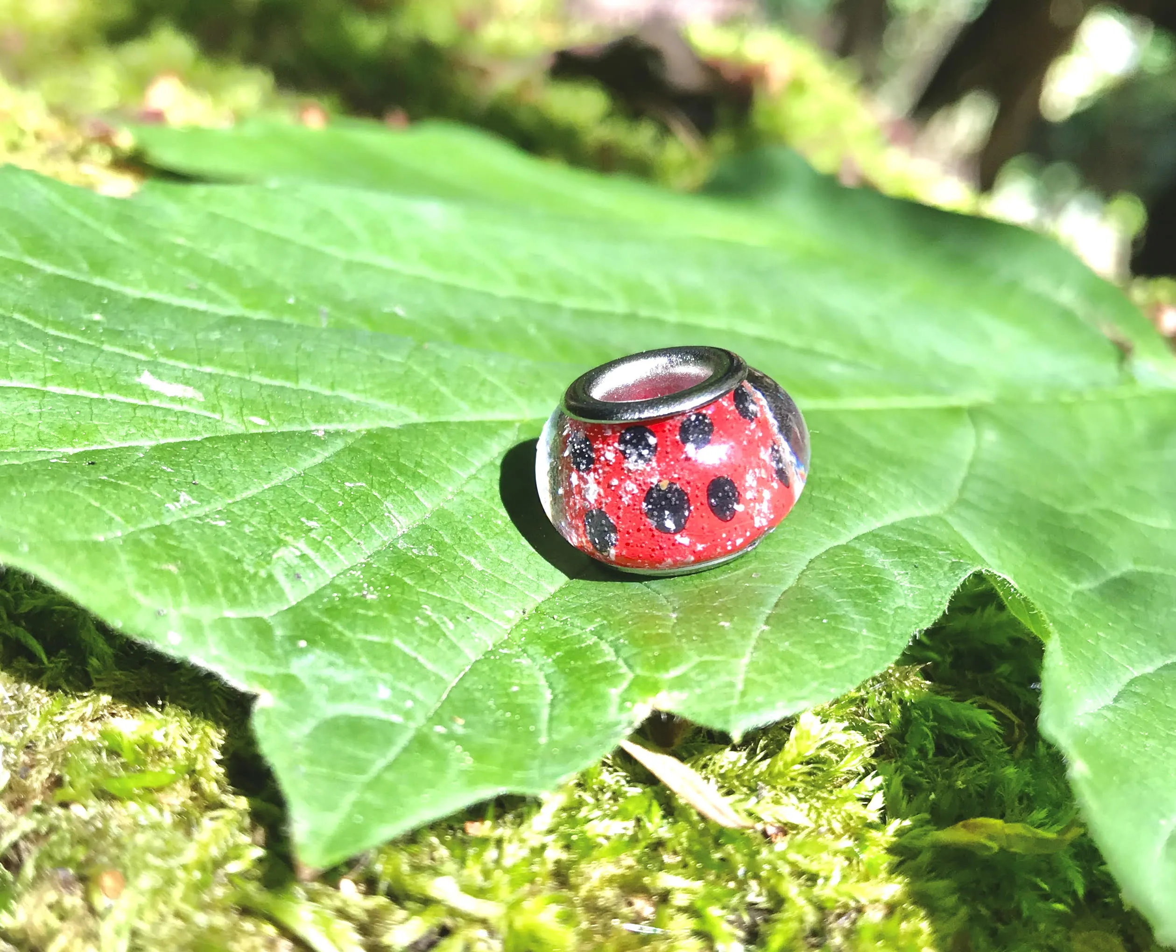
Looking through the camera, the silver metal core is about 0.07 m away.
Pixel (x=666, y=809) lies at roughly 0.06 m from the camera.
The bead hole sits 0.07 m from the camera.
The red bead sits 0.06 m from the camera.
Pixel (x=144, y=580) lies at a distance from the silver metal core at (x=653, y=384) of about 0.03 m.
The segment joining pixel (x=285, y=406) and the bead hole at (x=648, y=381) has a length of 0.02 m.
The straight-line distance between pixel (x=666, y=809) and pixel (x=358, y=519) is 0.02 m.
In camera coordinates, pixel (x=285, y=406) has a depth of 0.07 m.
